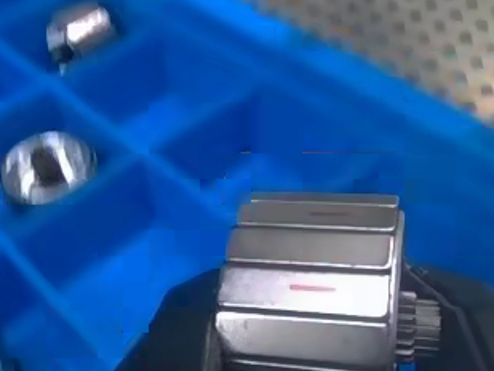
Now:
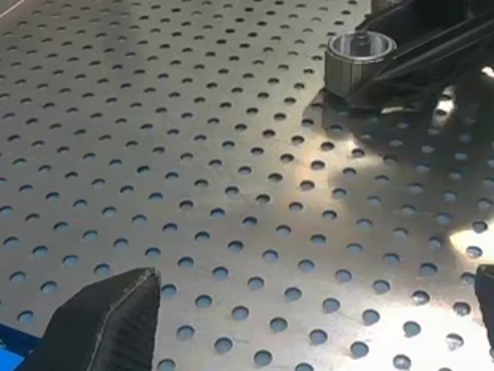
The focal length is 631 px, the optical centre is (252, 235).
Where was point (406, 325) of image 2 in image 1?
out of view
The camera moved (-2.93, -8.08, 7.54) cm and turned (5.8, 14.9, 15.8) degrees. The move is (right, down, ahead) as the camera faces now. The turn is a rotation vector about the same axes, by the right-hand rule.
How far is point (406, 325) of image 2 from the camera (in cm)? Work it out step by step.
In image 1: out of view, so can't triangulate
Depth by eye: about 22.4 cm
